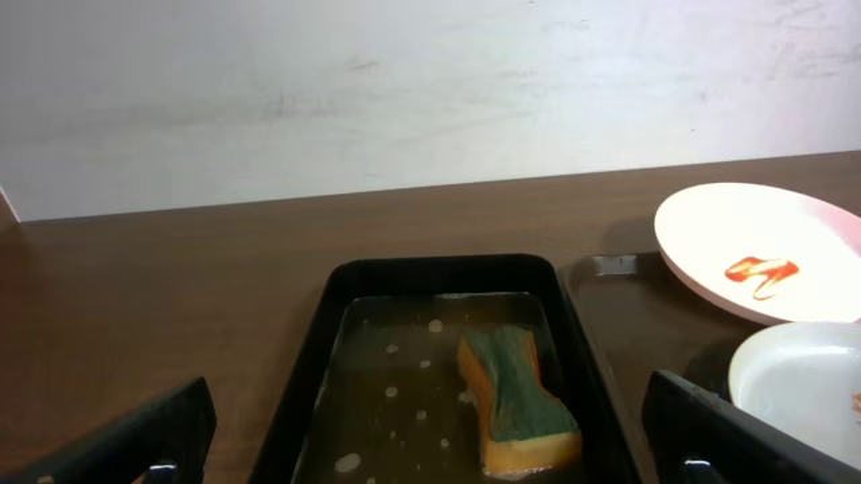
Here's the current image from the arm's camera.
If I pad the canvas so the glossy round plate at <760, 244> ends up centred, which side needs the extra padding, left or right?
right
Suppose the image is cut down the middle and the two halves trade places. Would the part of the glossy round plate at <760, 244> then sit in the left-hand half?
yes
